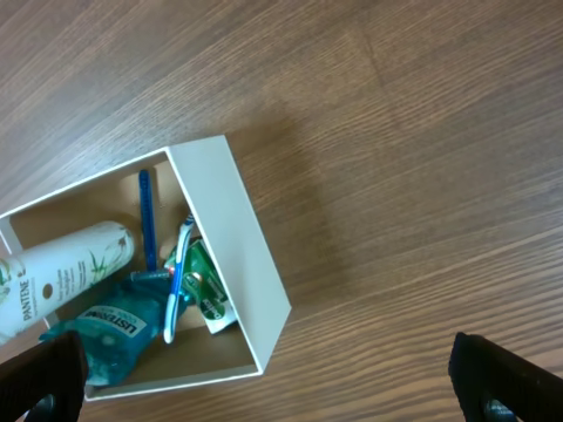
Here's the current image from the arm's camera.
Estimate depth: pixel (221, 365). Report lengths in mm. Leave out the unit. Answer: 324
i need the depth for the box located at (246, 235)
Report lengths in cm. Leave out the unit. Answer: 33.7
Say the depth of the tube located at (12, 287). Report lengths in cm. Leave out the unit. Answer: 26.2
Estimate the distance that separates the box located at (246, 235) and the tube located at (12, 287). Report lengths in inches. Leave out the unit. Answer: 7.0
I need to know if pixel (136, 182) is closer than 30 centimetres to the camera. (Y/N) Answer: N
